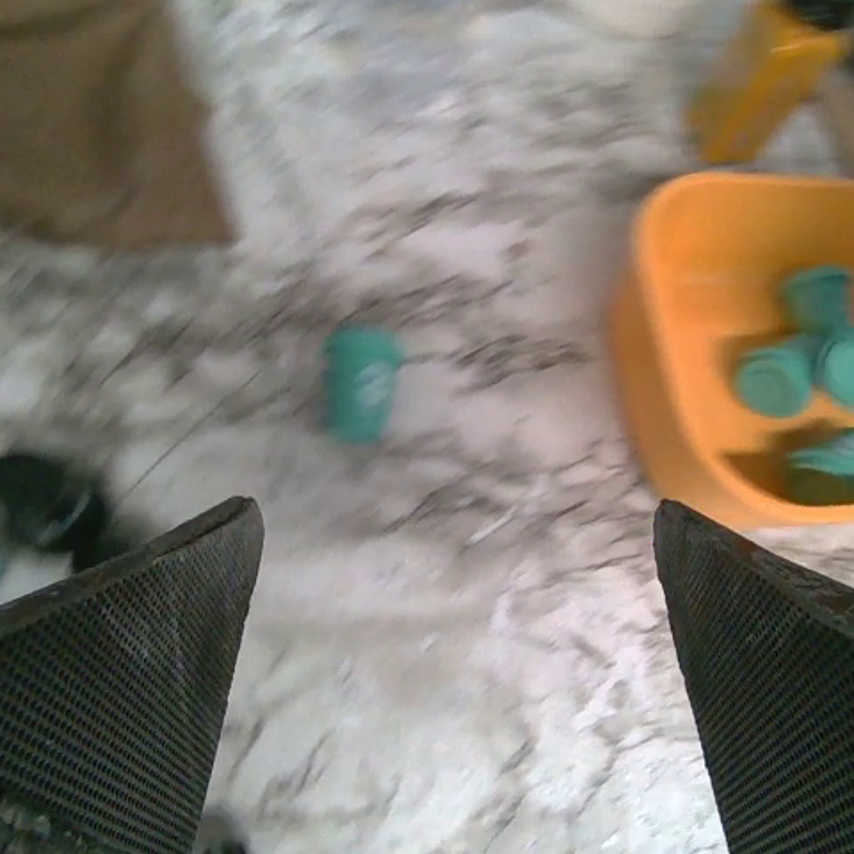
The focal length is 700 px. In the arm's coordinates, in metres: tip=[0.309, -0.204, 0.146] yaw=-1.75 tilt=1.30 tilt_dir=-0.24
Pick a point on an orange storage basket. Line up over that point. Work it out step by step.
Orange storage basket: pixel (721, 239)
Spot straight below the gripper: (372, 615)
Offset right in the image ≈ 0.164 m
Offset up in the image ≈ 0.185 m
Image right, in the arm's axes = (cos(yaw), sin(yaw)) = (cos(-1.75), sin(-1.75)) = (-0.178, -0.984)
Image up, in the arm's axes = (-sin(yaw), cos(yaw)) = (0.984, -0.178)
Move = offset right × image right + offset up × image up = 0.164 × (-0.178, -0.984) + 0.185 × (0.984, -0.178) = (0.153, -0.194) m
Target = tip + move = (0.309, -0.204) + (0.153, -0.194) = (0.462, -0.398) m
Distance to move = √(0.153² + (-0.194)²) = 0.247 m
Already lined up (within 0.02 m)? 0.247 ≥ 0.02, so no
